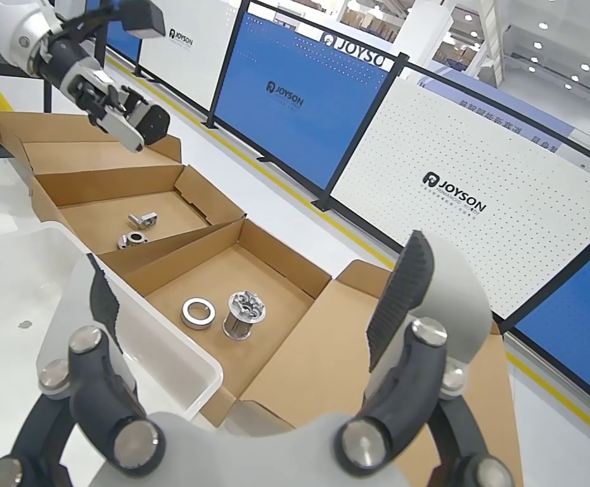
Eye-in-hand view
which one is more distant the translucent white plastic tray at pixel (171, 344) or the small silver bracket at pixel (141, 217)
small silver bracket
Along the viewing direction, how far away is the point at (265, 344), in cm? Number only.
44.7
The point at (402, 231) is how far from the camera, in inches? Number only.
73.7
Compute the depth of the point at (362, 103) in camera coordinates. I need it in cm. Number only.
184.6
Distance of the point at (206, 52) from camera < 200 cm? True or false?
False.
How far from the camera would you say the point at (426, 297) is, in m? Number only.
0.087
